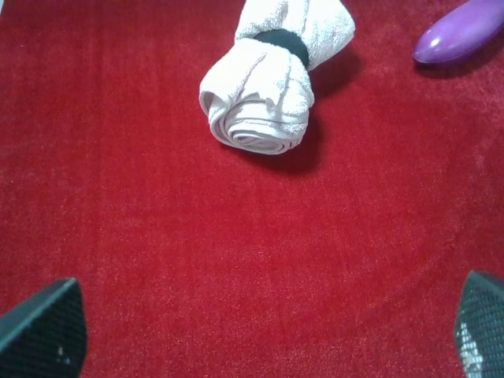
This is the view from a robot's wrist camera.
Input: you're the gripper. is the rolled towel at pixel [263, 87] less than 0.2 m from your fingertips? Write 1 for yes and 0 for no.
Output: 0
